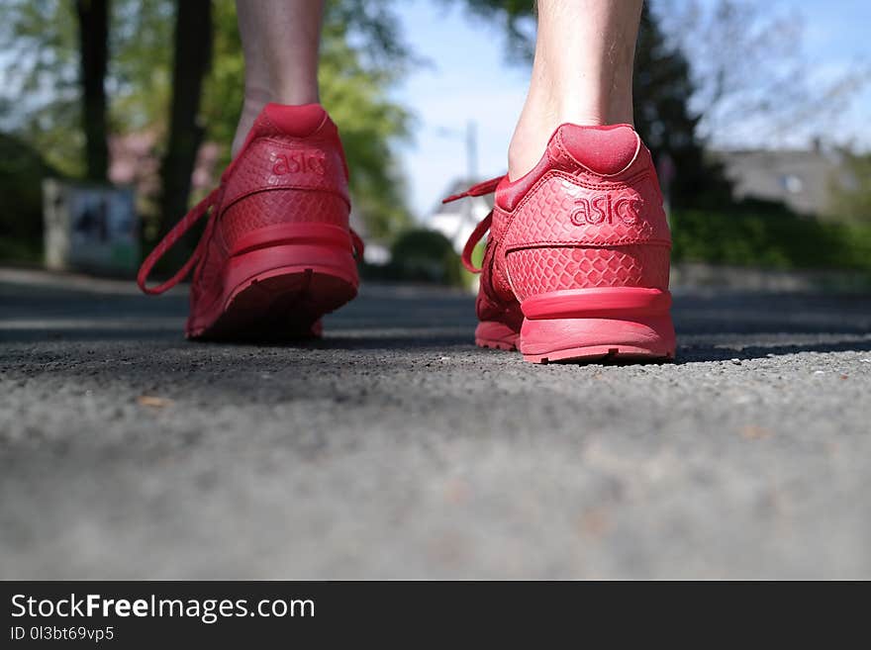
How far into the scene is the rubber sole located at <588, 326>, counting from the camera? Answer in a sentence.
The range from the camera to the rubber sole located at <588, 326> is 59.6cm.
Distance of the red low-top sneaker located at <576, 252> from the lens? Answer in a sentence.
The red low-top sneaker located at <576, 252> has a depth from the camera of 60.8cm.
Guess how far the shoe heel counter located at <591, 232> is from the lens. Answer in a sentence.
The photo places the shoe heel counter located at <591, 232> at a depth of 60.7cm.
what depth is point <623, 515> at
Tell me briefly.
The range from the camera to point <623, 515> is 37.4cm.
